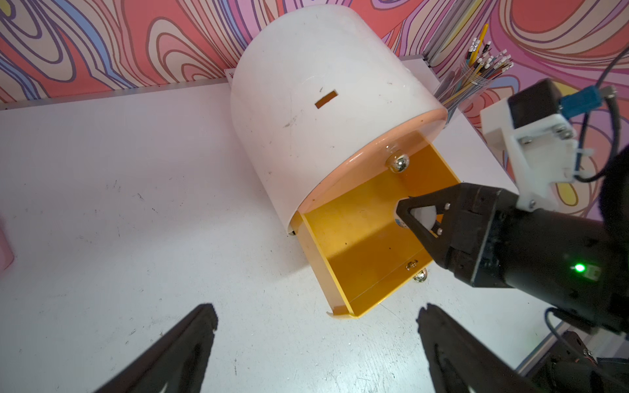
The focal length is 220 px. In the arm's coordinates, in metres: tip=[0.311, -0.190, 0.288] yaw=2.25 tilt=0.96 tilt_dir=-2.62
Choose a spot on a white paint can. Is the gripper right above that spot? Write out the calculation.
White paint can: pixel (421, 216)
Where the gripper would land: (275, 314)
Error right in the image ≈ 0.134 m
Error up in the image ≈ 0.086 m
Image right, in the arm's axes = (cos(yaw), sin(yaw)) = (cos(2.25), sin(2.25)) = (-0.628, 0.778)
Image up, in the arm's axes = (-sin(yaw), cos(yaw)) = (-0.778, -0.628)
Move = error right × image right + error up × image up = 0.134 × (-0.628, 0.778) + 0.086 × (-0.778, -0.628) = (-0.151, 0.050) m
New position = tip + move = (0.311, -0.190) + (-0.151, 0.050) = (0.160, -0.140) m
Length of the move = √((-0.151)² + 0.050²) = 0.159 m
Lined up (within 0.02 m)? 0.159 ≥ 0.02, so no
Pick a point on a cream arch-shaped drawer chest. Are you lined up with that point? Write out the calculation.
Cream arch-shaped drawer chest: pixel (307, 85)
Where the gripper would land: (275, 314)
Error right in the image ≈ 0.000 m
Error up in the image ≈ 0.180 m
Image right, in the arm's axes = (cos(yaw), sin(yaw)) = (cos(2.25), sin(2.25)) = (-0.628, 0.778)
Image up, in the arm's axes = (-sin(yaw), cos(yaw)) = (-0.778, -0.628)
Move = error right × image right + error up × image up = 0.000 × (-0.628, 0.778) + 0.180 × (-0.778, -0.628) = (-0.140, -0.113) m
New position = tip + move = (0.311, -0.190) + (-0.140, -0.113) = (0.171, -0.303) m
Length of the move = √((-0.140)² + (-0.113)²) = 0.180 m
Lined up (within 0.02 m)? 0.180 ≥ 0.02, so no
